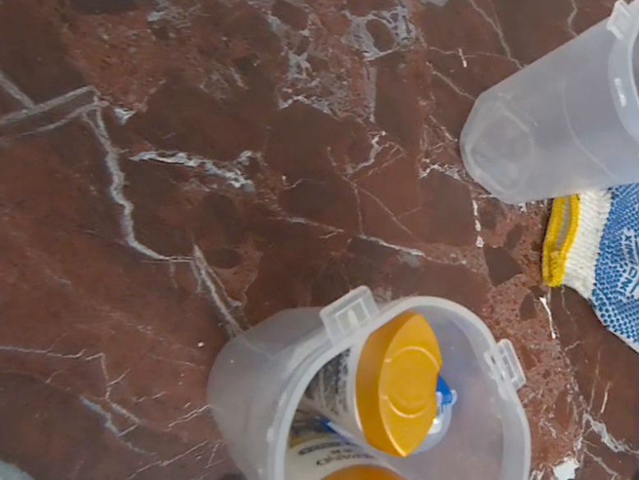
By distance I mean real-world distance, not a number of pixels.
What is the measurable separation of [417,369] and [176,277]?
0.455ft

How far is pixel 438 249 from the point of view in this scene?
1.070 ft

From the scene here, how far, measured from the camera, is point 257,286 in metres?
0.29

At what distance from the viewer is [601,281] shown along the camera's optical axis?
358 millimetres

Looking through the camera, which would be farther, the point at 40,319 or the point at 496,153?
the point at 496,153

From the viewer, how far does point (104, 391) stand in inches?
10.51

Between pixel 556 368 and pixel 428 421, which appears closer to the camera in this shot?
pixel 428 421

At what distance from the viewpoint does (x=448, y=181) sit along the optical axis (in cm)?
33.2

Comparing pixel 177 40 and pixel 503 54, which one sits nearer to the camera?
pixel 177 40

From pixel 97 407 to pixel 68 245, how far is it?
6.5cm

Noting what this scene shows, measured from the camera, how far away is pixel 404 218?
0.32 metres

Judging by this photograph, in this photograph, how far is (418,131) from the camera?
32.8 cm

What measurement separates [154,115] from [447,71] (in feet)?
0.57

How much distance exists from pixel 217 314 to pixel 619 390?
0.28 meters

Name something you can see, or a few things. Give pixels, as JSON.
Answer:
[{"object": "open cup", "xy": [254, 389]}]

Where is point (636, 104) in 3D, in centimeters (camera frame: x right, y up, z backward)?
(13.1, 5.2, -20.3)

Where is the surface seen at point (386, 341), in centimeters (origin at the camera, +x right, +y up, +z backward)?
(2.3, -3.0, -18.1)

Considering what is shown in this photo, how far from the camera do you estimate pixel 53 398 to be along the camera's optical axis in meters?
0.26
